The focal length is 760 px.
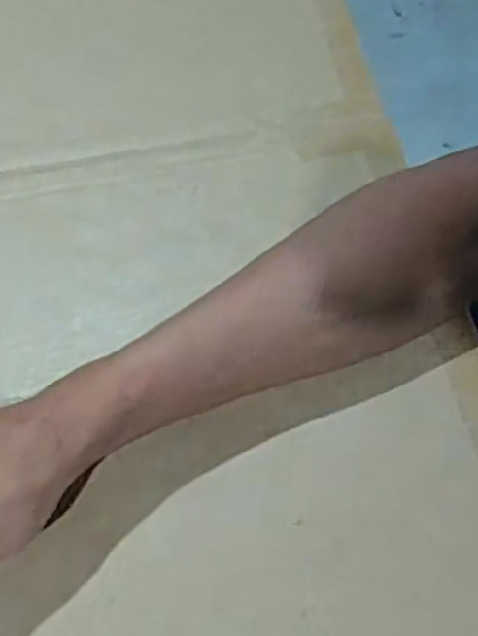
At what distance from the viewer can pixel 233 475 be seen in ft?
1.308

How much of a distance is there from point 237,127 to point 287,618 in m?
0.297

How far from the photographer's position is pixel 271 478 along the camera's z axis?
39.9cm

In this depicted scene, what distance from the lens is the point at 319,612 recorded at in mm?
374

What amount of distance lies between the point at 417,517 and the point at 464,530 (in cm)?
2.4

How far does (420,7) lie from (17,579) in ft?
4.853

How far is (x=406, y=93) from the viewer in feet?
4.736

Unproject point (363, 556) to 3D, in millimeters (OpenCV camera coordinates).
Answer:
(61, 115, 382)

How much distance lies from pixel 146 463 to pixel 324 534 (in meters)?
0.096

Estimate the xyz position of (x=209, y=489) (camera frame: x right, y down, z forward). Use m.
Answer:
(-0.014, 0.085, 0.395)

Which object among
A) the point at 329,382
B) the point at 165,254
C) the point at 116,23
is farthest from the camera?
the point at 116,23

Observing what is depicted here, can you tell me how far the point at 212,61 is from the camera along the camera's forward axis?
52.3cm

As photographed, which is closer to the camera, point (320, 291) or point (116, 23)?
point (320, 291)

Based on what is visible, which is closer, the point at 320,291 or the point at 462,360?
the point at 320,291

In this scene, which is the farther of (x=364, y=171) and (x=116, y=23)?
(x=116, y=23)

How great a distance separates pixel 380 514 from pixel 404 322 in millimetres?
96

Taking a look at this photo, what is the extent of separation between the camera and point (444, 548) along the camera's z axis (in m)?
0.381

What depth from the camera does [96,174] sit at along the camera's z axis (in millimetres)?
488

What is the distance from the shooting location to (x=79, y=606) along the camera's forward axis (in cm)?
37.2

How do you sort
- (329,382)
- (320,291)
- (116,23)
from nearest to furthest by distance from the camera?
1. (320,291)
2. (329,382)
3. (116,23)

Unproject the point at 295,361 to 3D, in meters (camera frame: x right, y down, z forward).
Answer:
(0.029, 0.021, 0.387)

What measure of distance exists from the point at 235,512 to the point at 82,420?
94 mm

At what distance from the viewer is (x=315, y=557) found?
1.255 feet
